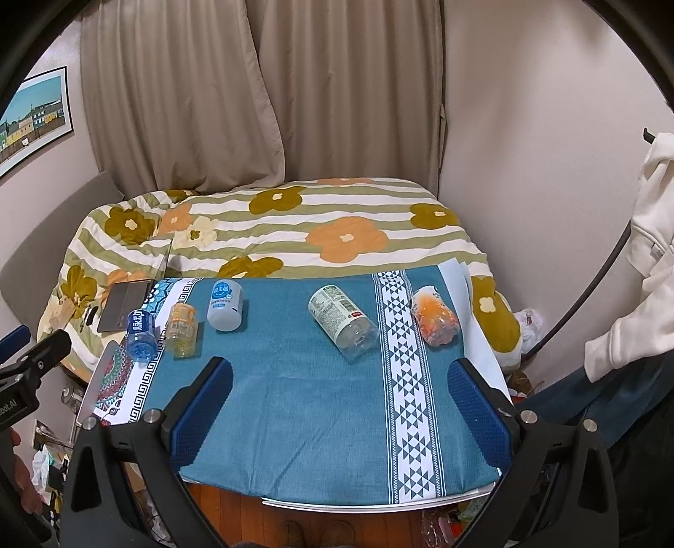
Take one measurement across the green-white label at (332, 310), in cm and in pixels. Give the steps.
True size ≈ 6.0 cm
Edge pixels: (319, 324), (347, 296)
Size in pixels = √((347 − 319)² + (324 − 296)²) = 40 px
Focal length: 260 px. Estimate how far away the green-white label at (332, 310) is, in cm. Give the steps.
Distance = focal length × true size ÷ size in pixels = 260 × 6.0 ÷ 40 = 39.0 cm
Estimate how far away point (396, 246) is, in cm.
87.9
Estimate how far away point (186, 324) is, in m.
0.378
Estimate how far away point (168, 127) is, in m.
1.063
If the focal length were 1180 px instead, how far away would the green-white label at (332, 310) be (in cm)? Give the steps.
Distance = focal length × true size ÷ size in pixels = 1180 × 6.0 ÷ 40 = 177.0 cm
